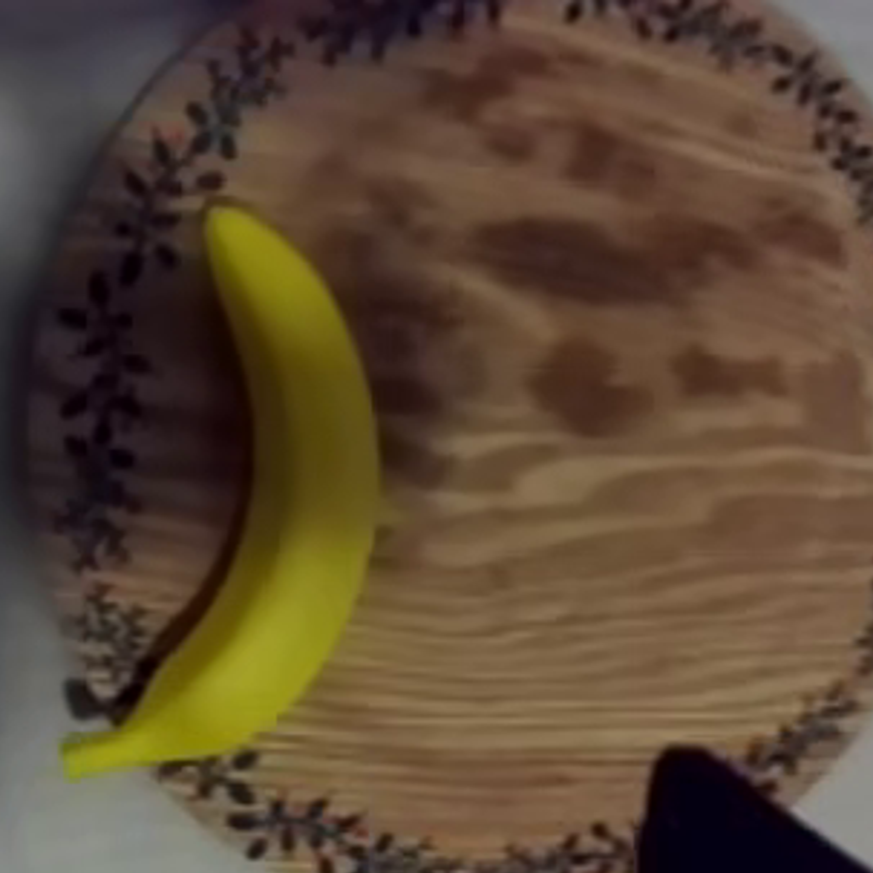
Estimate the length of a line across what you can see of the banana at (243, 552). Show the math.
Physical size: about 12.1 cm
Edges: (189, 755), (317, 276)
Size in pixels = sqrt((317 - 189)^2 + (755 - 276)^2) = 496 px
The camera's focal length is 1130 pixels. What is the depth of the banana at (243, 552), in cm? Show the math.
Distance from the camera = focal length * physical size / size in pixels = 1130 * 12.1 / 496 = 27.6 cm
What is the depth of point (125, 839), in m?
0.311
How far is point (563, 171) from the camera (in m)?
0.298
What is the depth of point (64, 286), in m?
0.266
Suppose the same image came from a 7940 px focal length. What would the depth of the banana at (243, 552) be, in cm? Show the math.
Distance from the camera = focal length * physical size / size in pixels = 7940 * 12.1 / 496 = 193.7 cm
